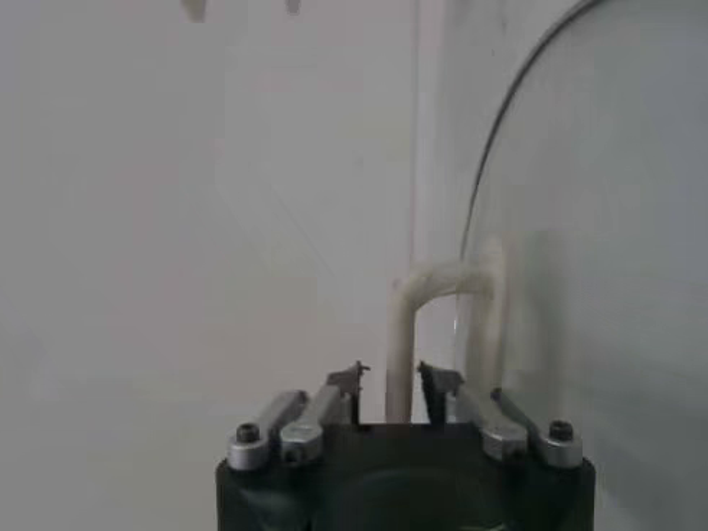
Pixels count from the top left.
<question>Which has the larger depth value, the cover at (652, 259) or the surface at (462, 84)?</question>
<answer>surface at (462, 84)</answer>
<question>Work out which of the surface at (72, 465) and the surface at (550, 248) is closer to the camera.</question>
<answer>surface at (550, 248)</answer>
<question>Roughly how far is the surface at (505, 117) from the cover at (652, 259) in the actual scene, in m?</question>
<answer>0.148</answer>
<question>Check whether the surface at (505, 117) lies at a greater depth than the surface at (155, 374).</question>
<answer>no</answer>
<question>Is the surface at (126, 474) more than 0.3 m from where the picture was taken?</question>
<answer>yes</answer>
